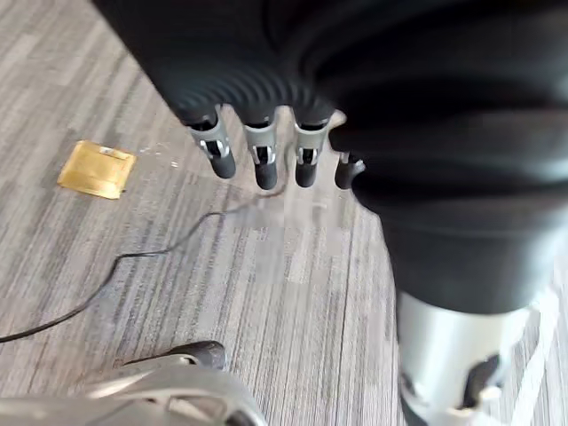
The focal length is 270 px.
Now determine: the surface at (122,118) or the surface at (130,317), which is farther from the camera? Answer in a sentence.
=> Of the surface at (122,118) and the surface at (130,317), the one sitting further away is the surface at (122,118).
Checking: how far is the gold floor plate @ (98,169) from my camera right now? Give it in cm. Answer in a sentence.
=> The gold floor plate @ (98,169) lies at roughly 56.0 centimeters from the camera.
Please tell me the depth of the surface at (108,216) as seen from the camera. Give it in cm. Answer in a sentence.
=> The depth at the surface at (108,216) is 54.5 centimeters.
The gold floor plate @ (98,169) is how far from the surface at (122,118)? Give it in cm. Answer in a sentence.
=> The vector from the surface at (122,118) to the gold floor plate @ (98,169) has a length of 13.2 centimeters.
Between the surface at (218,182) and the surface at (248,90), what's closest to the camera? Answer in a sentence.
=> Between the surface at (218,182) and the surface at (248,90), the one more in the foreground is the surface at (248,90).
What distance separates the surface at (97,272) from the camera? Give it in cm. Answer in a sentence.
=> The surface at (97,272) is at a depth of 51.3 centimeters.
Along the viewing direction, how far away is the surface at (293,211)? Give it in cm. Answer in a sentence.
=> The distance between the lens and the surface at (293,211) is 66.9 centimeters.
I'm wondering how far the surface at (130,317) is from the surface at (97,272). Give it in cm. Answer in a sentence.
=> The surface at (97,272) and the surface at (130,317) are 10.6 centimeters apart.
